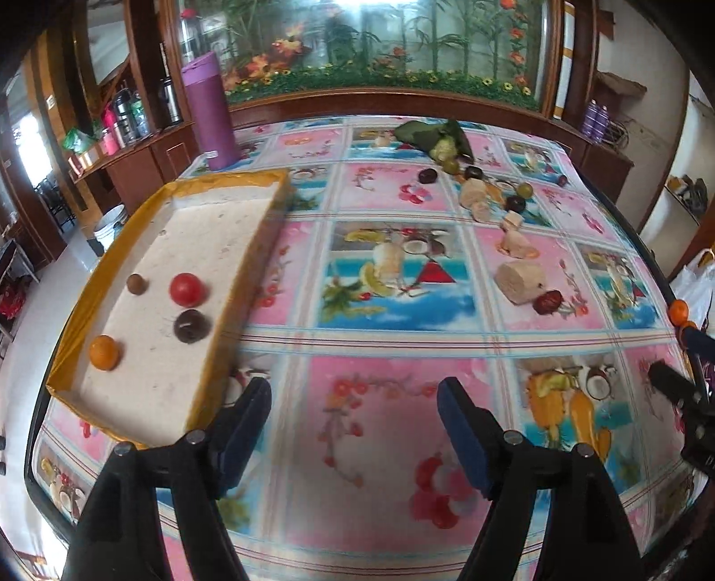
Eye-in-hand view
The straight-line distance between the dark red fruit at pixel (x=548, y=301) and the worktop at pixel (x=380, y=429) is 167 millimetres.
Relative to the camera, the yellow-rimmed tray at pixel (x=250, y=249) sits at a depth of 196 millimetres.
Seen from the camera, the worktop at pixel (x=380, y=429) lies at a depth of 148 millimetres.
The distance of the purple tumbler at pixel (x=211, y=111) from the surface at (x=250, y=319) is about 377 millimetres.
Going straight from the yellow-rimmed tray at pixel (x=250, y=249) to the surface at (x=474, y=244) covers 202 millimetres.
